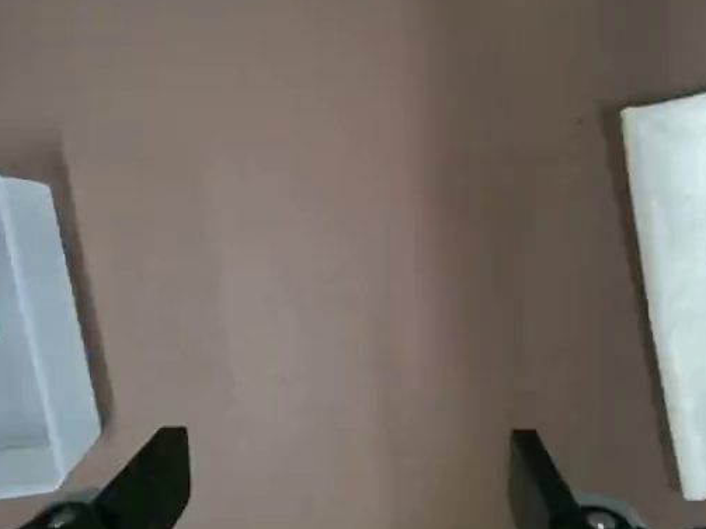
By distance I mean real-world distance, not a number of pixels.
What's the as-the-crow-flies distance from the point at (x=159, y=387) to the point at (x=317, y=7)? The segment joining the point at (x=159, y=387) and the point at (x=317, y=7) has a length of 46.6 cm.
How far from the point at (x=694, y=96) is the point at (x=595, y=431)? Straight-line distance, the point at (x=595, y=431) to the point at (x=694, y=96): 40.3 cm.
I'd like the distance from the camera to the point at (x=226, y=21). From the look of it, the point at (x=226, y=21) is 59.4 cm from the camera.
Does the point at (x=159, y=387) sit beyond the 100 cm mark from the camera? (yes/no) no
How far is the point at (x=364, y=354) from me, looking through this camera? The distance from the camera to the point at (x=364, y=354) is 63.4 cm.
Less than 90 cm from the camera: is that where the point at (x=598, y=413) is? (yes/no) yes
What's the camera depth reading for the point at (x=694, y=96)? Along the camera's viewing axis, the point at (x=694, y=96) is 58.0 cm out.
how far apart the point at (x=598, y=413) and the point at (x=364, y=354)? Measured point to point, the point at (x=598, y=413) and the point at (x=364, y=354) are 29.1 cm apart.
